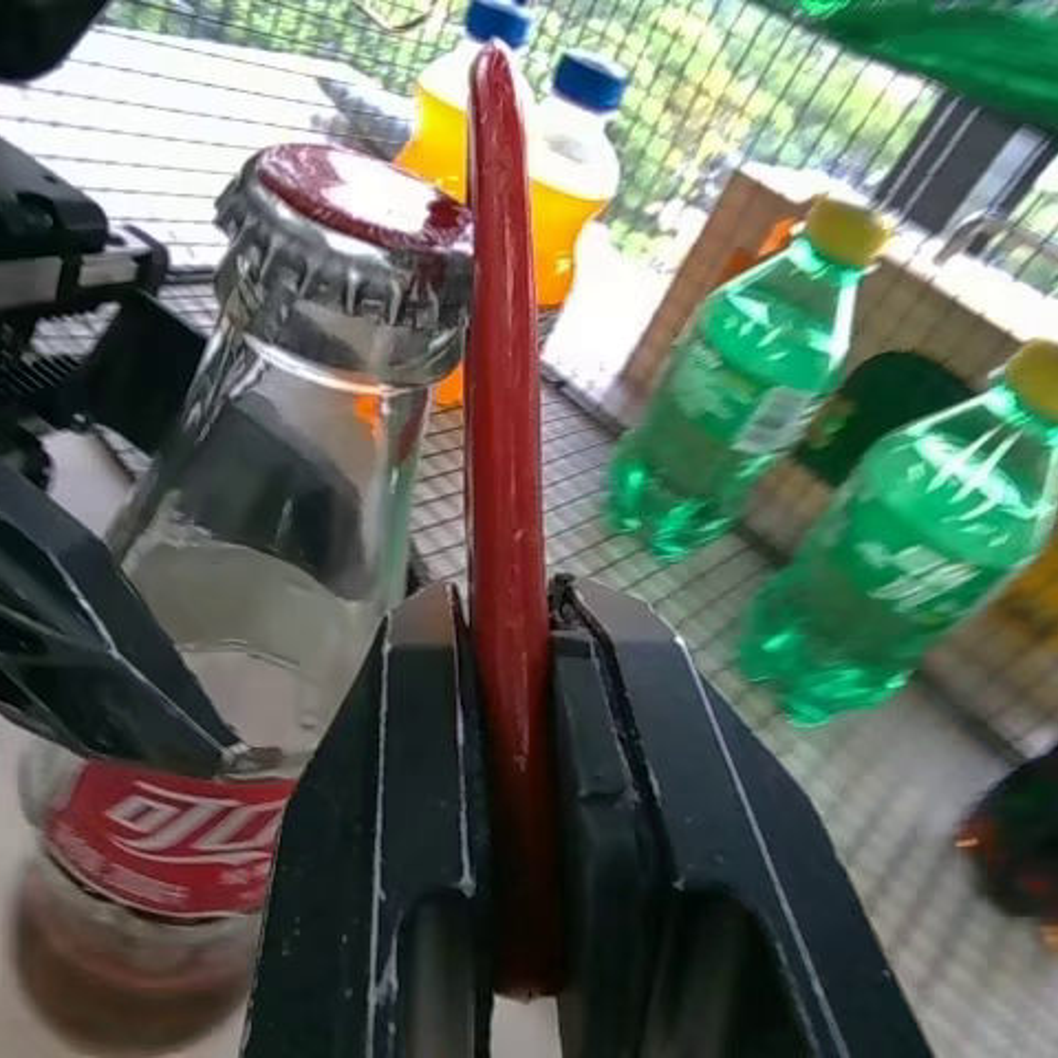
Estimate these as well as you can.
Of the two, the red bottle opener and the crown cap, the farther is the crown cap.
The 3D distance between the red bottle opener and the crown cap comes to four centimetres.
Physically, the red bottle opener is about nine centimetres in length.
